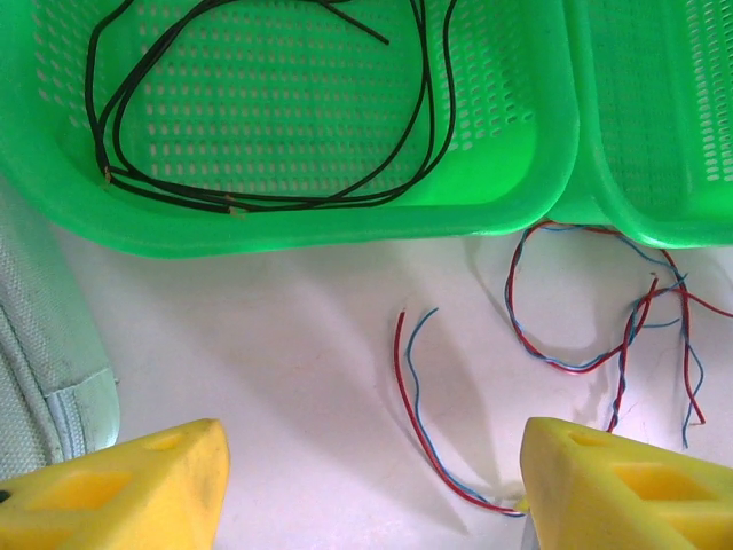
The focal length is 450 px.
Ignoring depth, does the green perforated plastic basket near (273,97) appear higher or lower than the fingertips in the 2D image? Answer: Higher.
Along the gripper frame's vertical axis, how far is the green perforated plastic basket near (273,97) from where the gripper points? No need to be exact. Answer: Up by 5 cm.
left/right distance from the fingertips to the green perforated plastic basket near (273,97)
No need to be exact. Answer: Left by 6 cm.
